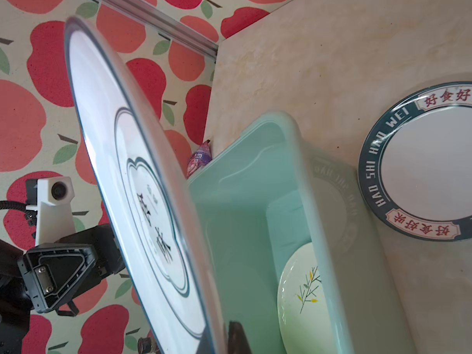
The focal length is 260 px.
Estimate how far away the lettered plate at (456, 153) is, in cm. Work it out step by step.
Physical size ≈ 18.1 cm
Edge pixels: (454, 82), (454, 240)
Apparent size = 240 - 82 = 158 px
Distance = focal length · physical size / apparent size = 260 · 18.1 / 158 = 29.8 cm
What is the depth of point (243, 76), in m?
0.683
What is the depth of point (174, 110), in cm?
81.7
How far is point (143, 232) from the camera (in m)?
0.176
